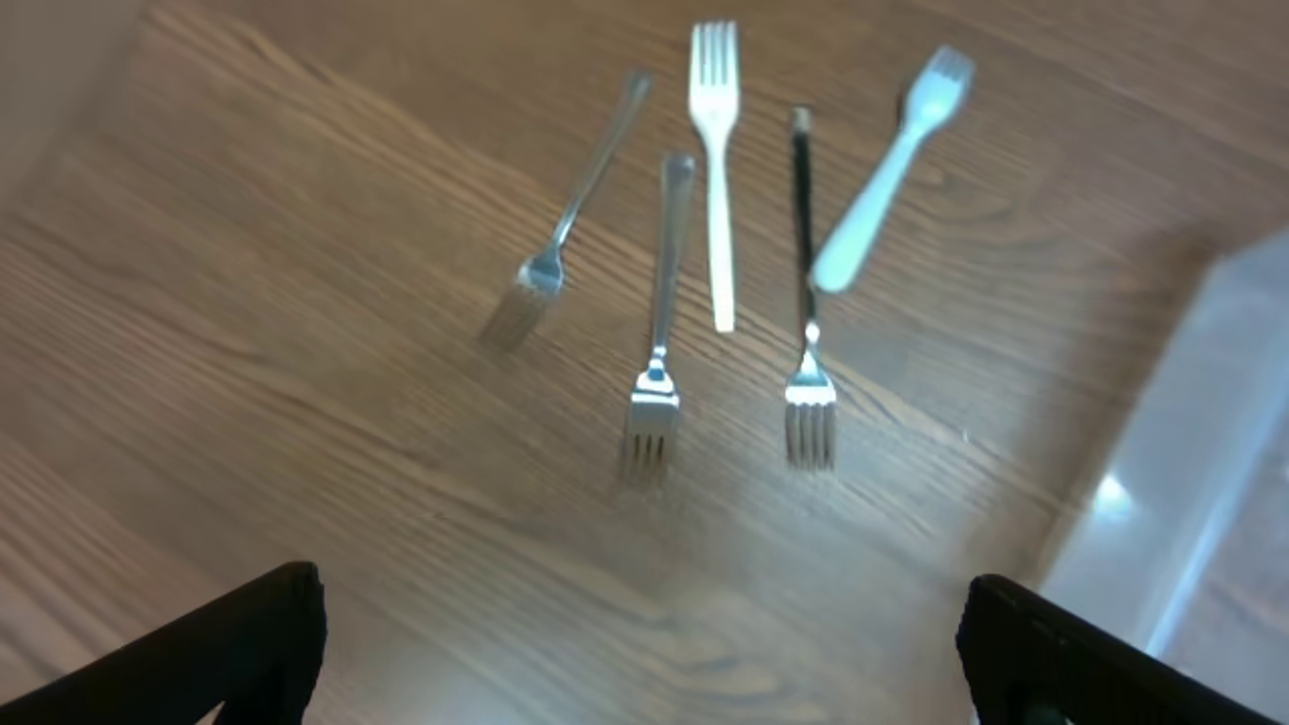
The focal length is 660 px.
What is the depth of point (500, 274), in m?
0.368
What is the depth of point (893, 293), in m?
0.356
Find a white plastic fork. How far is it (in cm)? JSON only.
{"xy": [941, 83], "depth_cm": 36.4}
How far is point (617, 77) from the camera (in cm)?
37.7
